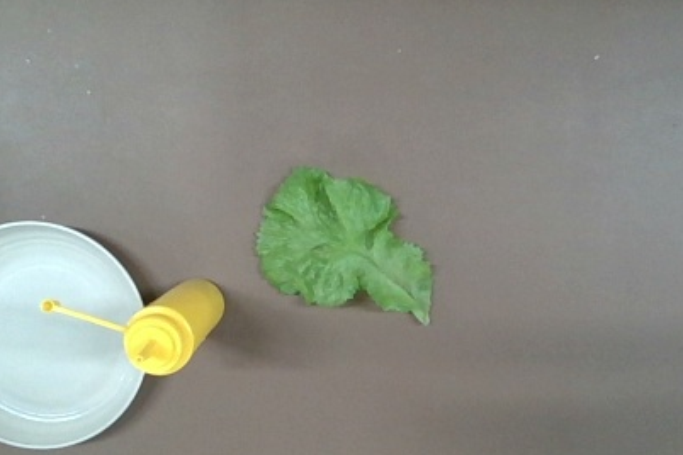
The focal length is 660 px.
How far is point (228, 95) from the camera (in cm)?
55.9
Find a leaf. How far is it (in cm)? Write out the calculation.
Location: (328, 248)
Opposite edges: (260, 227), (424, 255)
Apparent span = √((424 − 260)² + (255 − 227)²) = 166 px
True span ≈ 14.2 cm
Distance from the camera = focal length × true span / apparent span = 660 × 14.2 / 166 = 56.5 cm
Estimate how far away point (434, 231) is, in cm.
56.9
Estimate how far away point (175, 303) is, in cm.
47.0
